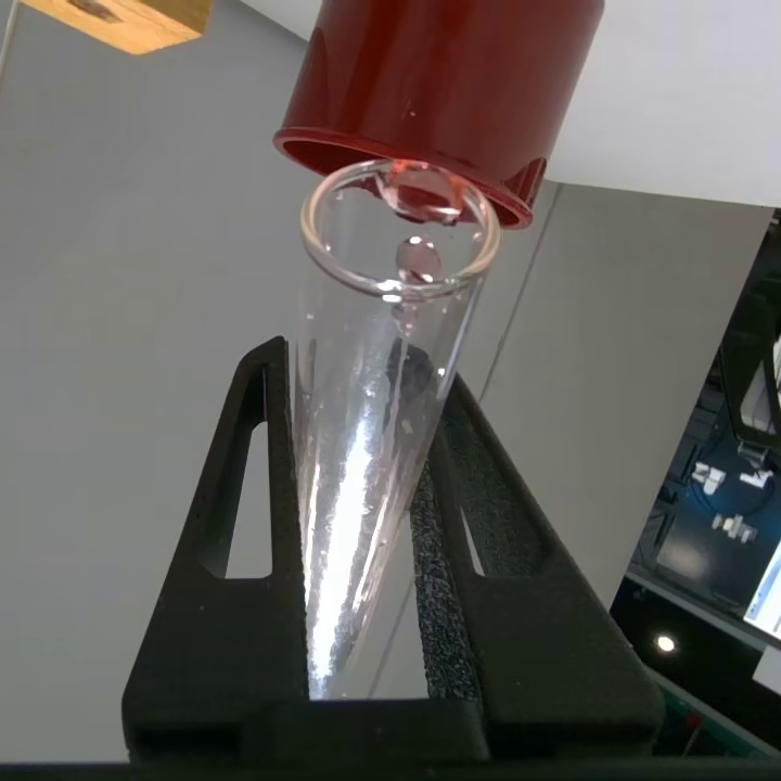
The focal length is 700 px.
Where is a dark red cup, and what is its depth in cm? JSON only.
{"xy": [436, 77], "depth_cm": 17.6}
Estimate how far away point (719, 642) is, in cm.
221.0
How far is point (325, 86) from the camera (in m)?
0.188
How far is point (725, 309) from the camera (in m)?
0.794
